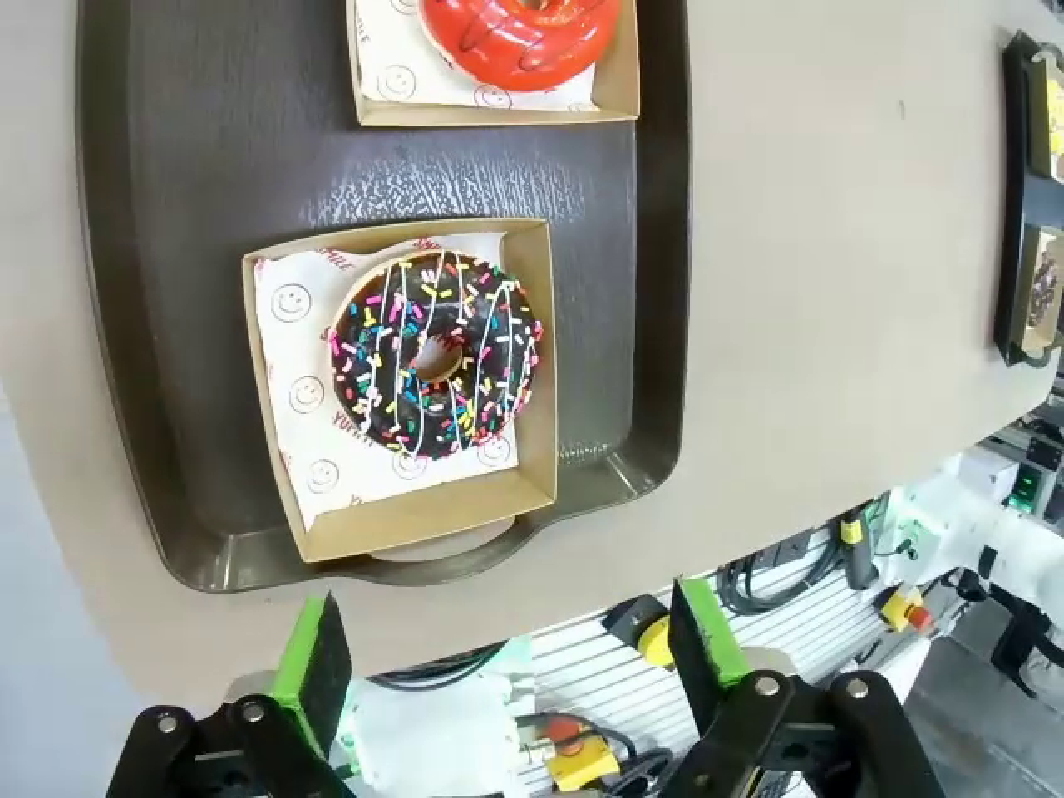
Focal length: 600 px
Question: The cardboard box seen at (459, 506) less wide than 0.3 m? Write 1 for yes and 0 for no.
Answer: 1

Question: From this vantage point, how far off is the red donut seen at (519, 49), in metres?
Answer: 0.221 m.

Question: Please tell me the depth of the cardboard box seen at (459, 506) as seen from the camera. In metres, please.
Answer: 0.302 m.

Question: How wide does the sprinkled donut seen at (434, 336) measure, in metres?
Answer: 0.091 m.

Question: How far from the camera would you say the sprinkled donut seen at (434, 336) is, in metres?
Answer: 0.257 m.

